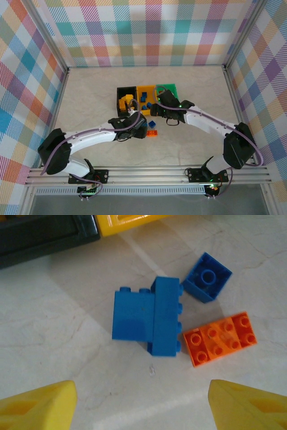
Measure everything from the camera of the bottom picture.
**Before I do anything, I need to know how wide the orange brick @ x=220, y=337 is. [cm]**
3.1

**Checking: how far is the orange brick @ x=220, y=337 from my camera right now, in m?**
0.156

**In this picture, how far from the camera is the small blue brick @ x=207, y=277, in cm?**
16.1

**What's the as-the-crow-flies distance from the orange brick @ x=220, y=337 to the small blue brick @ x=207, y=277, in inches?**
2.2

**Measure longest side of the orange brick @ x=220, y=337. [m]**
0.064

